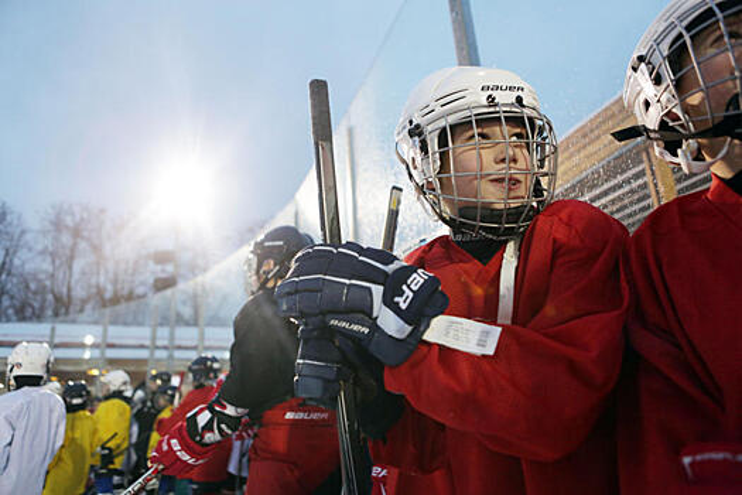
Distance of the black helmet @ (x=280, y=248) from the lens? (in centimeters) 194.6 centimeters
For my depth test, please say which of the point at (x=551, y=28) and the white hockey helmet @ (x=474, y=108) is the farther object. The point at (x=551, y=28)
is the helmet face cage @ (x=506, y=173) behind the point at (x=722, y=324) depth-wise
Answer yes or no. Yes
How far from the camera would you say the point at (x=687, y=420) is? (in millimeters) 663 millimeters
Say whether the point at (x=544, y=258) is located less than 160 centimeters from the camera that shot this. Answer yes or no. Yes
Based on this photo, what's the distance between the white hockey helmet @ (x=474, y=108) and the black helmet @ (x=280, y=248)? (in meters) 1.108 meters
